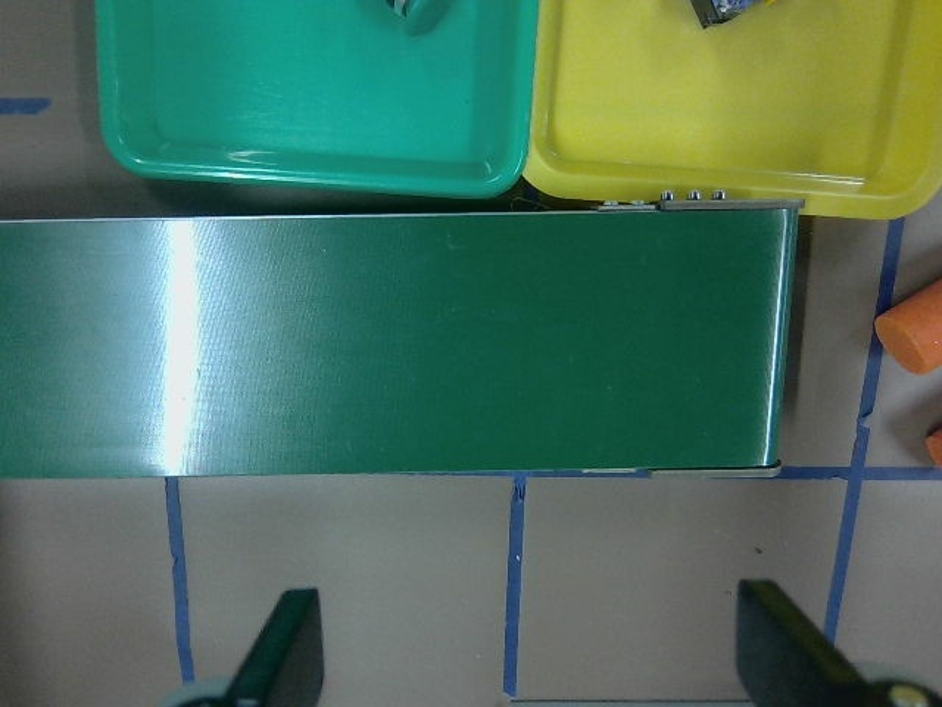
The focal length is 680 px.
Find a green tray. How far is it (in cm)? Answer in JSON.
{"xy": [289, 92], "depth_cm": 41.8}
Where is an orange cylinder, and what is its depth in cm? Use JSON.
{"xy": [910, 327], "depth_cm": 42.5}
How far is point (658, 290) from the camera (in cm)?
38.3
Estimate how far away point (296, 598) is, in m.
0.139
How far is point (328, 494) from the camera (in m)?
0.484
